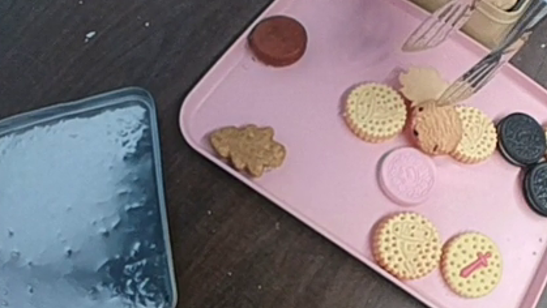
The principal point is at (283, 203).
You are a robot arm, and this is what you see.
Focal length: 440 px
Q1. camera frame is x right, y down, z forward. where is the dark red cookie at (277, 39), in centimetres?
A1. -0.5, -13.1, 33.4

